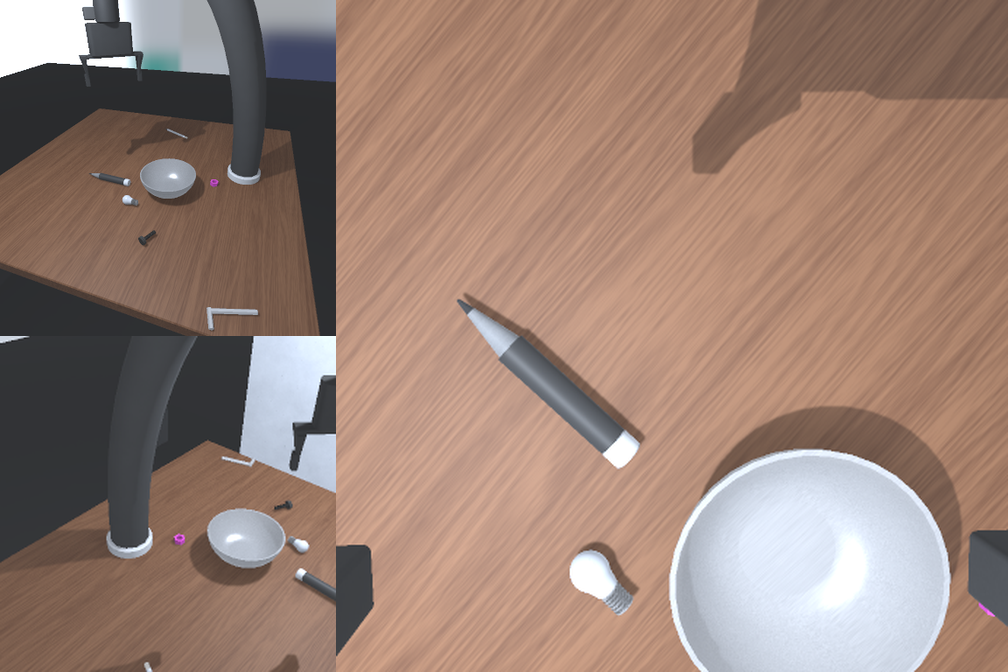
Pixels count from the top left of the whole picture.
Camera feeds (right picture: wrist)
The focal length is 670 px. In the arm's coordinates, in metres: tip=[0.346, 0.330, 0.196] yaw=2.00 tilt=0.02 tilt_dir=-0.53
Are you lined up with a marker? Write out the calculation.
Marker: pixel (556, 389)
Going straight down, the gripper lands at: (640, 371)
Offset right in the picture ~ -0.047 m
Offset up in the picture ~ -0.006 m
Picture right, in the arm's axes = (cos(yaw), sin(yaw)) = (cos(2.00), sin(2.00)) = (-0.416, 0.909)
Picture up, in the arm's axes = (-sin(yaw), cos(yaw)) = (-0.909, -0.416)
Move = offset right * picture right + offset up * picture up = -0.047 * (-0.416, 0.909) + (-0.006) * (-0.909, -0.416) = (0.025, -0.040) m
New position = tip + move = (0.346, 0.330) + (0.025, -0.040) = (0.371, 0.290) m
Distance to move = sqrt(0.025**2 + (-0.040)**2) = 0.047 m
Lined up (within 0.02 m)? 0.047 >= 0.02, so no
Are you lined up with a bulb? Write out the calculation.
Bulb: pixel (599, 580)
Going straight down, the gripper lands at: (640, 371)
Offset right in the picture ~ -0.025 m
Offset up in the picture ~ -0.114 m
Picture right, in the arm's axes = (cos(yaw), sin(yaw)) = (cos(2.00), sin(2.00)) = (-0.416, 0.909)
Picture up, in the arm's axes = (-sin(yaw), cos(yaw)) = (-0.909, -0.416)
Move = offset right * picture right + offset up * picture up = -0.025 * (-0.416, 0.909) + (-0.114) * (-0.909, -0.416) = (0.114, 0.025) m
New position = tip + move = (0.346, 0.330) + (0.114, 0.025) = (0.460, 0.355) m
Distance to move = sqrt(0.114**2 + 0.025**2) = 0.117 m
Lined up (within 0.02 m)? 0.117 >= 0.02, so no
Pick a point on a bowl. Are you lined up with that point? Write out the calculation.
Bowl: pixel (810, 573)
Going straight down, the gripper lands at: (640, 371)
Offset right in the picture ~ 0.097 m
Offset up in the picture ~ -0.119 m
Picture right, in the arm's axes = (cos(yaw), sin(yaw)) = (cos(2.00), sin(2.00)) = (-0.416, 0.909)
Picture up, in the arm's axes = (-sin(yaw), cos(yaw)) = (-0.909, -0.416)
Move = offset right * picture right + offset up * picture up = 0.097 * (-0.416, 0.909) + (-0.119) * (-0.909, -0.416) = (0.068, 0.138) m
New position = tip + move = (0.346, 0.330) + (0.068, 0.138) = (0.414, 0.468) m
Distance to move = sqrt(0.068**2 + 0.138**2) = 0.154 m
Lined up (within 0.02 m)? 0.154 >= 0.02, so no
